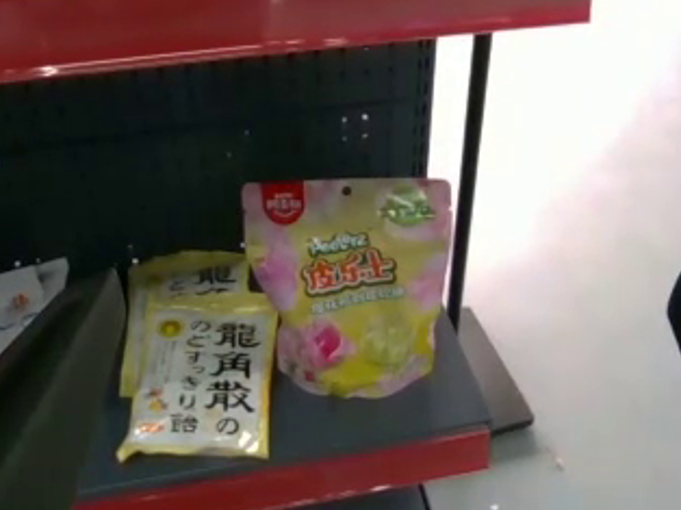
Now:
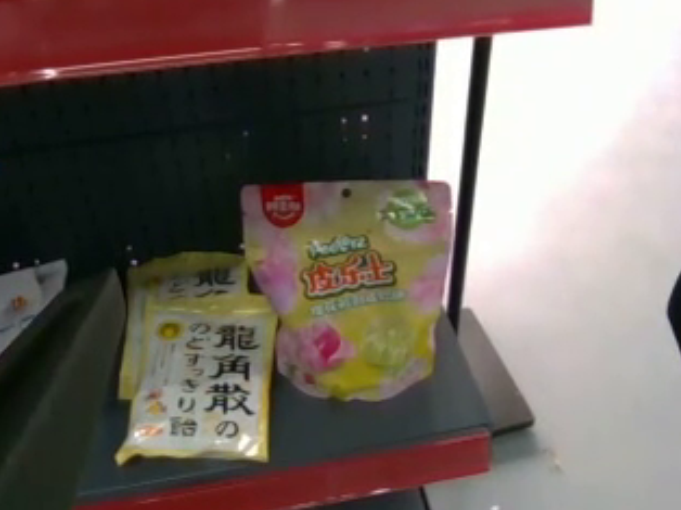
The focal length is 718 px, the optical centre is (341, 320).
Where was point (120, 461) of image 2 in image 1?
[121, 458]
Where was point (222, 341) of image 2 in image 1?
[222, 339]
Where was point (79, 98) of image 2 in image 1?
[80, 96]
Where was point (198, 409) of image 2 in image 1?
[199, 406]
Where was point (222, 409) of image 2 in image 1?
[222, 406]
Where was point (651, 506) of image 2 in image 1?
[651, 505]
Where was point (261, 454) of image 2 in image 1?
[261, 451]
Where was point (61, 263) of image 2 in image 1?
[62, 261]
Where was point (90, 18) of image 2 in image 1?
[90, 15]
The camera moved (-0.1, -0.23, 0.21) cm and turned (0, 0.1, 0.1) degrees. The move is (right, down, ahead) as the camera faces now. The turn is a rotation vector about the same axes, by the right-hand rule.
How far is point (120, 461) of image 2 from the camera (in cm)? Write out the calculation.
Same point in image 1: (121, 458)
Lens distortion: small
Without the rotation = (121, 458) rotated by (0, -0.1, -0.1) degrees = (120, 458)
Disparity in y = 458 − 461 = -3 px, too small to triangulate
Depth by eye ≈ 63.0 cm
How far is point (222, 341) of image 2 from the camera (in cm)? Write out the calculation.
Same point in image 1: (222, 339)
Lens distortion: small
Without the rotation = (222, 339) rotated by (0, -0.1, -0.1) degrees = (221, 339)
Disparity in y = 339 − 341 = -2 px, too small to triangulate
Depth by eye ≈ 70.3 cm
